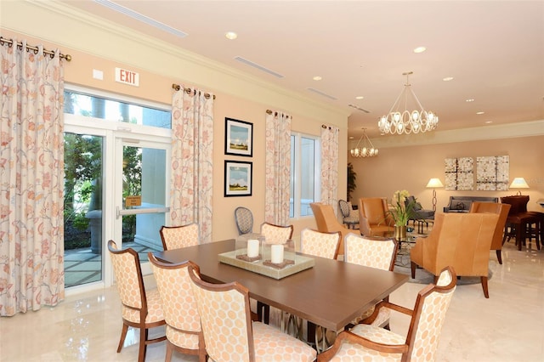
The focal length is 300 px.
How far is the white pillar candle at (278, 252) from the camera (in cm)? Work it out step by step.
Edge pixels: (277, 243), (277, 264)
Actual size ≈ 14.8 cm
Size in the image = 264 - 243 = 21 px
Depth = focal length · actual size / size in the image = 300 · 14.8 / 21 = 211.4 cm
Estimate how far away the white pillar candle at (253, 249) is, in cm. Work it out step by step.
Edge pixels: (253, 239), (253, 258)
Actual size ≈ 14.9 cm
Size in the image = 258 - 239 = 19 px
Depth = focal length · actual size / size in the image = 300 · 14.9 / 19 = 235.3 cm
